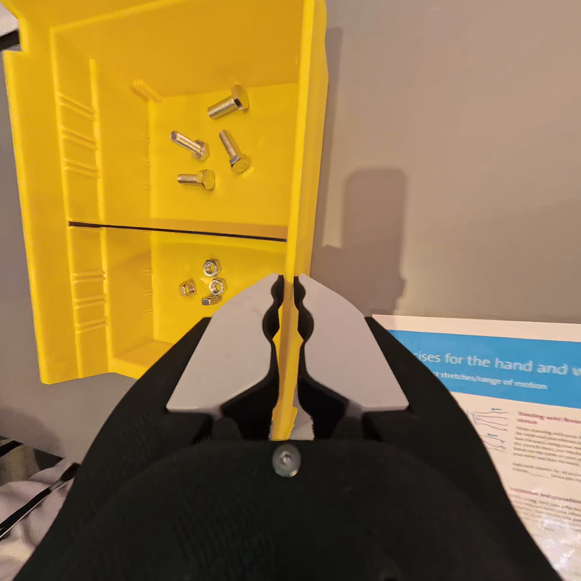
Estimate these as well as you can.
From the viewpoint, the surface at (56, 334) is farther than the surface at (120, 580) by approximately 172 mm.
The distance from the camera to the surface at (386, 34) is 183 mm.
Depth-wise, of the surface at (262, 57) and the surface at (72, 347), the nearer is the surface at (262, 57).
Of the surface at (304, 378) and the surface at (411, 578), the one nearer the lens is the surface at (411, 578).
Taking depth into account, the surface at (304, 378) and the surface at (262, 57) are 230 mm apart.
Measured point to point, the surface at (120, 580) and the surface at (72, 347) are 253 mm apart.
